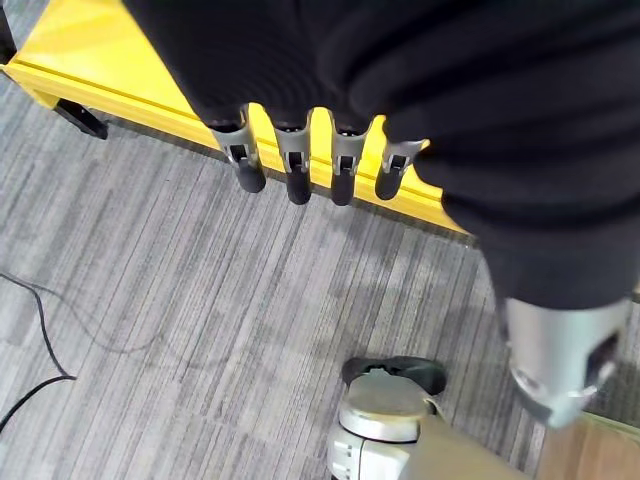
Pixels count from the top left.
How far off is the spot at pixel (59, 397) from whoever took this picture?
Approx. 58.9 cm.
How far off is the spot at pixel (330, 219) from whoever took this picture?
Approx. 60.8 cm.
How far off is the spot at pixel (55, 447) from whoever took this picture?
Approx. 57.8 cm.
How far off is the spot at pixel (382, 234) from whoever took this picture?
Approx. 60.2 cm.
